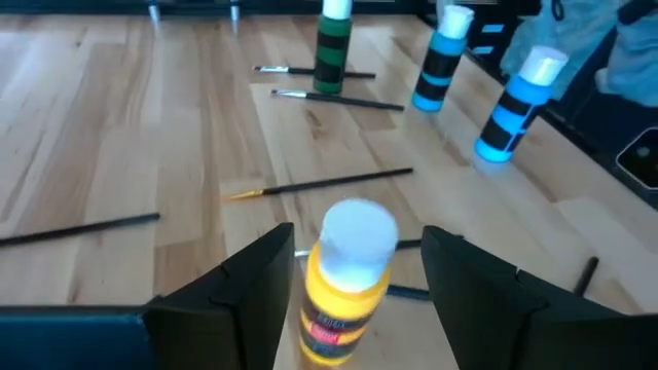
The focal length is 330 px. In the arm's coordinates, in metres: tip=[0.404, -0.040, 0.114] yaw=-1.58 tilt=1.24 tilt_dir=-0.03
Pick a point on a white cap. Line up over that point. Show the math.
White cap: pixel (360, 227)
Spot straight below the gripper: (361, 248)
Offset right in the image ≈ 0.000 m
Offset up in the image ≈ 0.008 m
Image right, in the arm's axes = (cos(yaw), sin(yaw)) = (cos(-1.58), sin(-1.58)) = (-0.009, -1.000)
Image up, in the arm's axes = (-sin(yaw), cos(yaw)) = (1.000, -0.009)
Move = offset right · image right + offset up · image up = 0.000 · (-0.009, -1.000) + 0.008 · (1.000, -0.009) = (0.008, 0.000) m
New position = tip + move = (0.404, -0.040) + (0.008, 0.000) = (0.412, -0.040) m
Length of the move = √(0.008² + 0.000²) = 0.008 m
Lined up before the move (within 0.02 m)? 0.008 < 0.02, so yes
